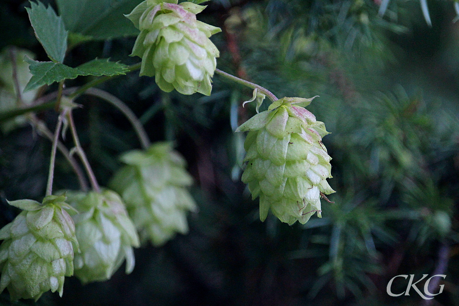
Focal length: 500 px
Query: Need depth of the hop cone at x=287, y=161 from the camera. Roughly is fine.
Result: 0.15 m
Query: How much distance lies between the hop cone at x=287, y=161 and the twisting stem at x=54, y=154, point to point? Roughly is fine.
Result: 0.08 m
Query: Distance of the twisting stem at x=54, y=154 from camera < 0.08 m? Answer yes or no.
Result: No
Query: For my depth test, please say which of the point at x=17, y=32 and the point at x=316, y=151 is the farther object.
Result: The point at x=17, y=32
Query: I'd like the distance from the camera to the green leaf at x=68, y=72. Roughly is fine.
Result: 0.15 m
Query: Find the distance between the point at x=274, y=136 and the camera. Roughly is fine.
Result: 0.15 m
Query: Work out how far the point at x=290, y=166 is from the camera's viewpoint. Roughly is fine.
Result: 0.15 m
